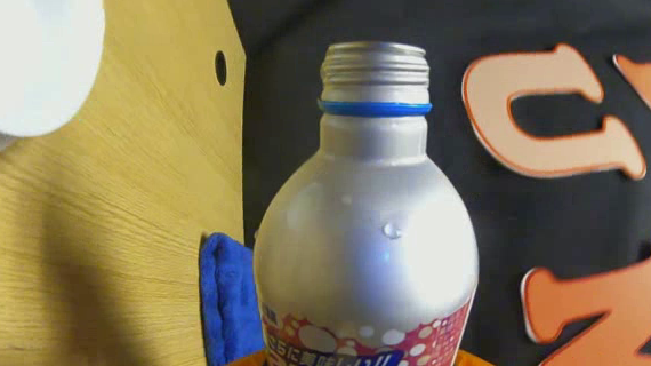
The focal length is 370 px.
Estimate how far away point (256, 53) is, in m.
0.519
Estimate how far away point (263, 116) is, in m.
0.506
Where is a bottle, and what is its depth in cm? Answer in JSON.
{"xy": [366, 259], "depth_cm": 7.8}
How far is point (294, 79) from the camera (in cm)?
51.0
